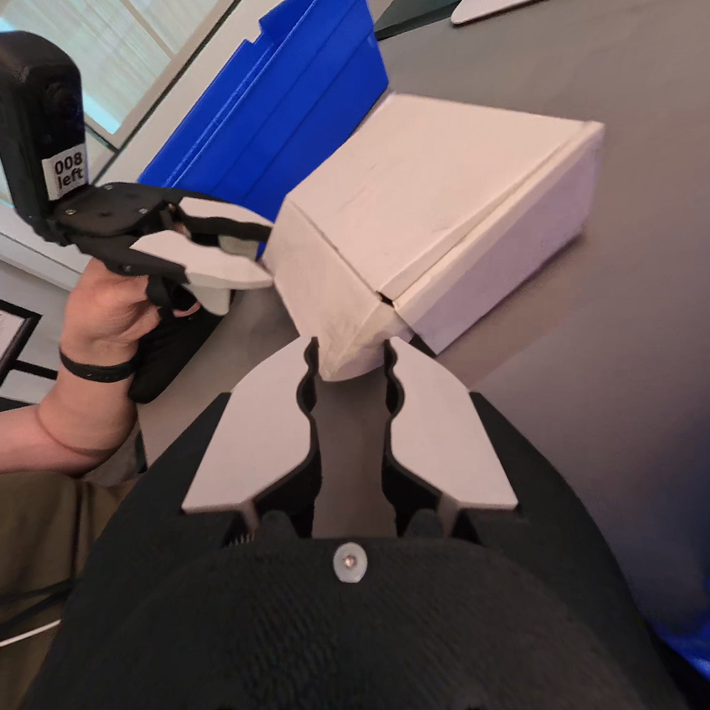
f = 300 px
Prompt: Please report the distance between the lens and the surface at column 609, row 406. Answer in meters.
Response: Approximately 0.123 m.

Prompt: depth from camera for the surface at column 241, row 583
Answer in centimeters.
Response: Approximately 4.8 cm.

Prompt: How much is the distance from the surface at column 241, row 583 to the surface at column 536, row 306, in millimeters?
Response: Approximately 168 mm.

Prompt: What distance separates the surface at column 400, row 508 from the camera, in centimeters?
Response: Approximately 7.5 cm.

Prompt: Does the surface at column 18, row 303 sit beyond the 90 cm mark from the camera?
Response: Yes.

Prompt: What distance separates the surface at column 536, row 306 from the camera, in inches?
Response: Approximately 6.1 in.

